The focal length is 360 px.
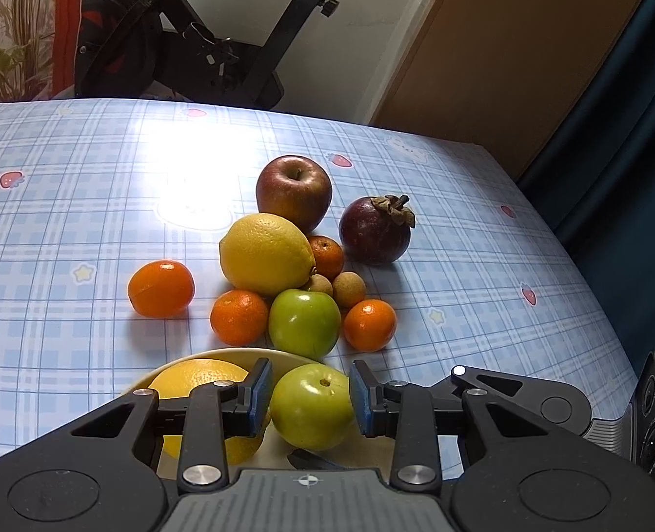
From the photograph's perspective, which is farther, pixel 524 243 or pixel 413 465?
pixel 524 243

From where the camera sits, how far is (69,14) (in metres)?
0.603

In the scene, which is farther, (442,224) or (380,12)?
(380,12)

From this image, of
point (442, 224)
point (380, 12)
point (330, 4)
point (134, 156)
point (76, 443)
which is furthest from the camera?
point (380, 12)

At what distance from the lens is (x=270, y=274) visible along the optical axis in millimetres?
226

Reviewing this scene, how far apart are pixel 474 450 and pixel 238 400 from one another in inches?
2.68

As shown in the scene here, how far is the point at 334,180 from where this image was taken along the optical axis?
0.378m

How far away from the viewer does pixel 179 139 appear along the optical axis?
1.110ft

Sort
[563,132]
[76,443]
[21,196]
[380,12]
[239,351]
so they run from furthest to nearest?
[380,12] → [563,132] → [21,196] → [239,351] → [76,443]

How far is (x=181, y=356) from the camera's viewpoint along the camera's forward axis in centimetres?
21.0

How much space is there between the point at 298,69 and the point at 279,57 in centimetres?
33.3

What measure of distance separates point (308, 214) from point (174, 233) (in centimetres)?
10.5

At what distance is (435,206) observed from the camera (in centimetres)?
41.7

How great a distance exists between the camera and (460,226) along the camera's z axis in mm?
409

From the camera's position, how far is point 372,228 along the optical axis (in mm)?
280

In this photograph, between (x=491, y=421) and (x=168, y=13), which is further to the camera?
(x=168, y=13)

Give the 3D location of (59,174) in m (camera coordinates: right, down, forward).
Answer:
(-0.240, -0.086, 0.256)

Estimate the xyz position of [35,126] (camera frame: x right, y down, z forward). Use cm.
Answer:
(-31.6, -15.9, 28.1)

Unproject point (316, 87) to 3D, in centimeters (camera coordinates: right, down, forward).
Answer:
(-3.4, -63.7, 118.9)

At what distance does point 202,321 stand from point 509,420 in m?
0.200

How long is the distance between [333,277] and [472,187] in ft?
1.062

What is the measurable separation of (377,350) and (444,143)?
43.2cm

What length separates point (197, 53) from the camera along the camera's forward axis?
68.3 cm
